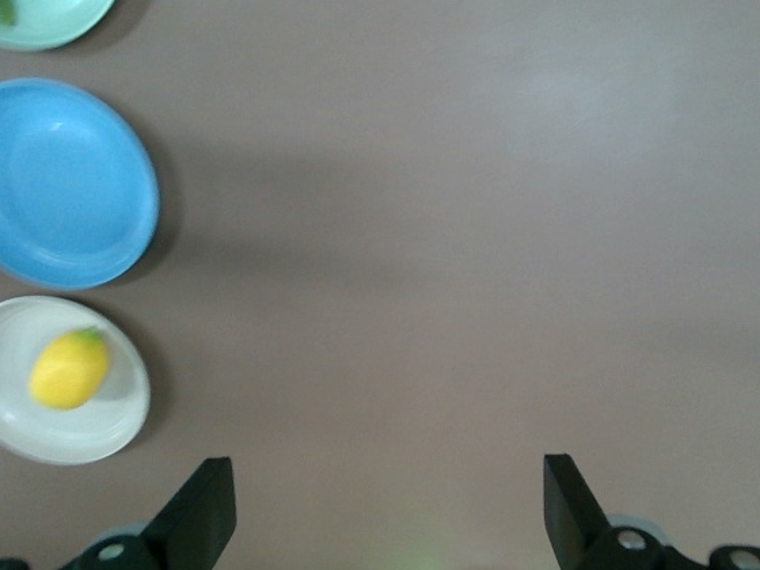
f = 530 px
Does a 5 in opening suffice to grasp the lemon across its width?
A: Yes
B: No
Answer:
A
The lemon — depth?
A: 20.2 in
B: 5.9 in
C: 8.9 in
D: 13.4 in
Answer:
A
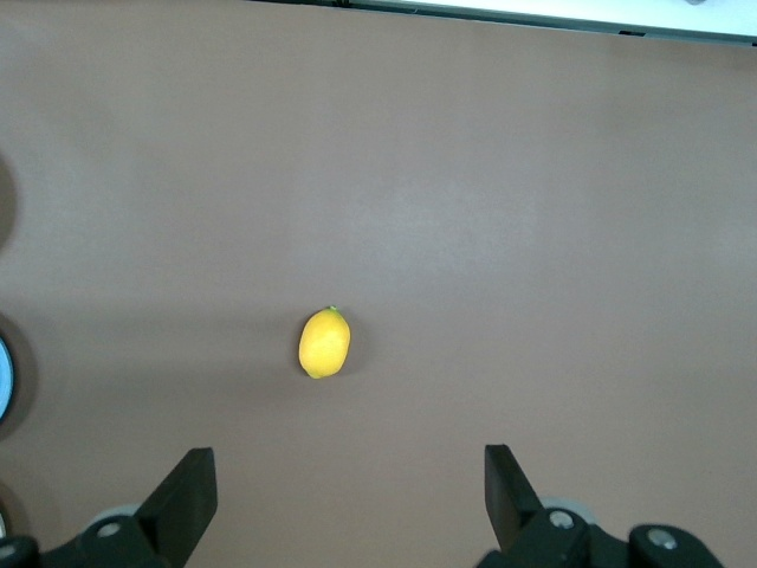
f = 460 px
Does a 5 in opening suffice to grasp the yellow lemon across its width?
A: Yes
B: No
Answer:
A
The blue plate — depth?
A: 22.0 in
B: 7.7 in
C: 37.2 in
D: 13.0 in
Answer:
A
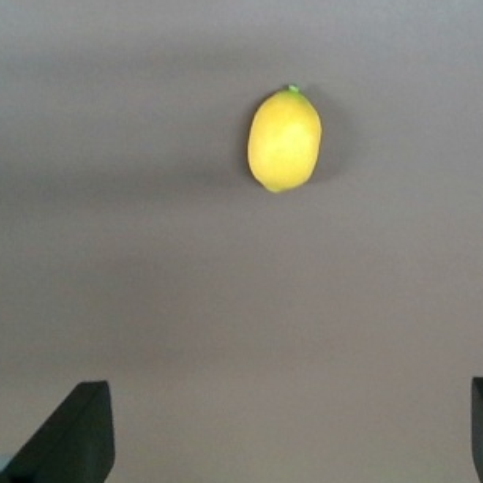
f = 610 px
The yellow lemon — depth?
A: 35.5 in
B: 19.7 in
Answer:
B
